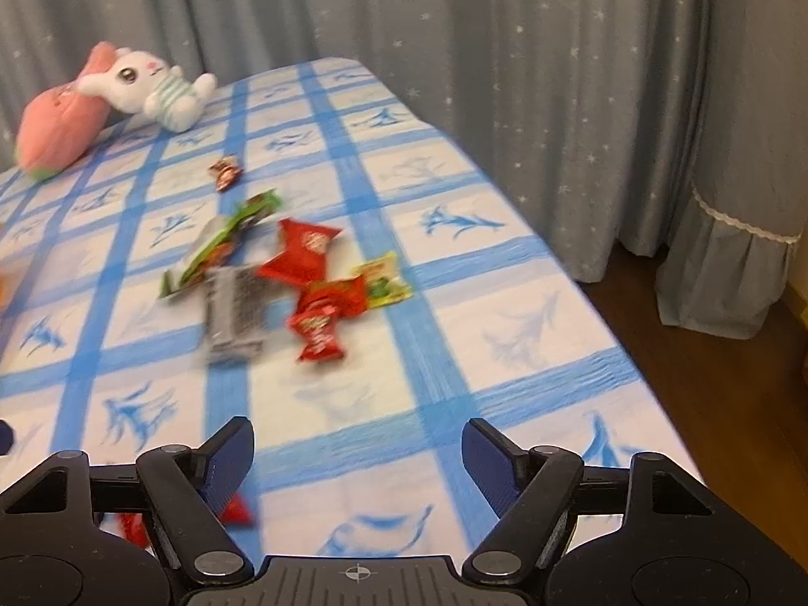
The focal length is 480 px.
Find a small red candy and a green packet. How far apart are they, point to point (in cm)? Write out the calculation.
Small red candy: pixel (300, 264), depth ≈ 31.8 cm
Green packet: pixel (219, 238), depth ≈ 34.8 cm
Difference across the image ≈ 7.1 cm
Depth difference = 34.8 − 31.8 = 3.0 cm
Distance = √(difference across the image² + depth difference²) = √(7.1² + 3.0²) = 7.7 cm
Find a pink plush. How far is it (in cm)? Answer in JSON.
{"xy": [60, 124], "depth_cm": 56.5}
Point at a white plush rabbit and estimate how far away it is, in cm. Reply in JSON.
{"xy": [141, 81], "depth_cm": 55.2}
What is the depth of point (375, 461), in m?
0.224
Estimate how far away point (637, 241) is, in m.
1.299
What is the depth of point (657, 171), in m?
1.115
